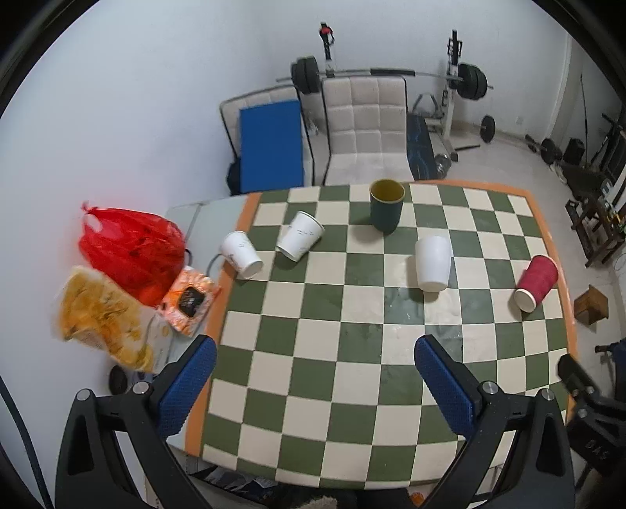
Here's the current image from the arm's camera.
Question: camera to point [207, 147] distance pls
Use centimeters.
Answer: About 90.6cm.

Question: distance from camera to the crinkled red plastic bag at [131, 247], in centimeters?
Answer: About 43.0cm.

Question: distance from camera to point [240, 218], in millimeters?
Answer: About 615mm.

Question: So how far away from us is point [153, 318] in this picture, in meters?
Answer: About 0.405m.

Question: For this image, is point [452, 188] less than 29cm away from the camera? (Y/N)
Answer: N.

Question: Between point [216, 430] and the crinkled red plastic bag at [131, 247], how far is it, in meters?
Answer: About 0.435m.

